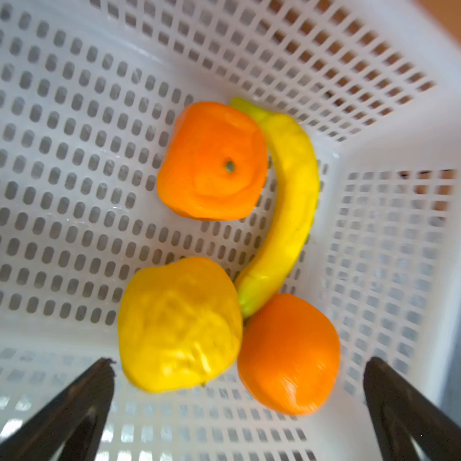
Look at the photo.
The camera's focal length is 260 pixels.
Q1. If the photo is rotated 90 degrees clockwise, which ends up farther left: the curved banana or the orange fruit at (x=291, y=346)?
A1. the orange fruit

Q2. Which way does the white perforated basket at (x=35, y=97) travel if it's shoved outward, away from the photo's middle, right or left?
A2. left

